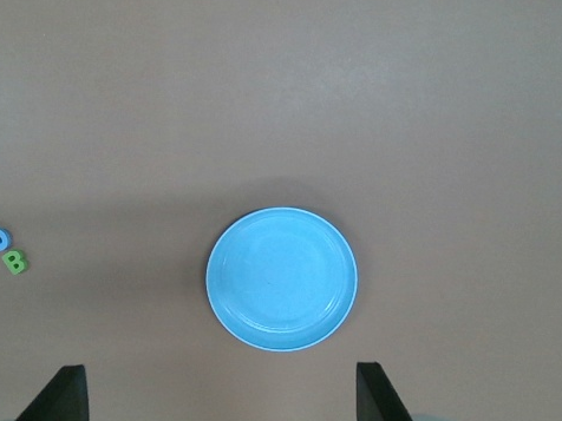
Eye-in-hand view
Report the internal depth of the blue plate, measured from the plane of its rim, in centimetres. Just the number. 1.9
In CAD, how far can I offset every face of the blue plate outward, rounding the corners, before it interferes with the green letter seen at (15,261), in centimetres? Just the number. 24.9
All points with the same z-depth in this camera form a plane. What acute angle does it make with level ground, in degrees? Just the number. 10
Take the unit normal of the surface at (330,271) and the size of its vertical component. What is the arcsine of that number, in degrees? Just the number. 77
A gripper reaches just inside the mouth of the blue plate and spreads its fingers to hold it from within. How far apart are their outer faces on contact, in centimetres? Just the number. 18.5
